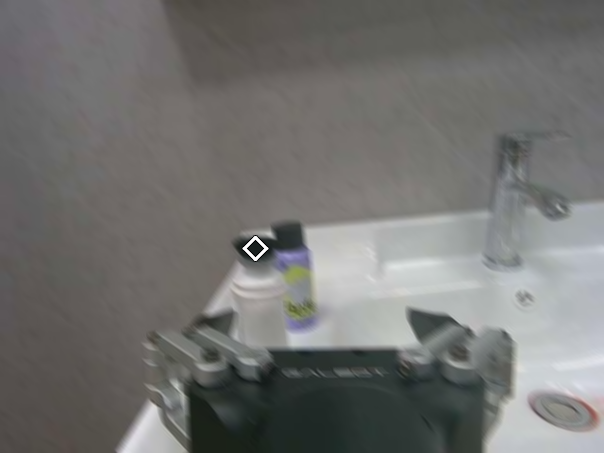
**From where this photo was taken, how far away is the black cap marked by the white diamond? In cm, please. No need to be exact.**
Roughly 27 centimeters

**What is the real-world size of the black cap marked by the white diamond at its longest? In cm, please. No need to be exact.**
Roughly 3 centimeters

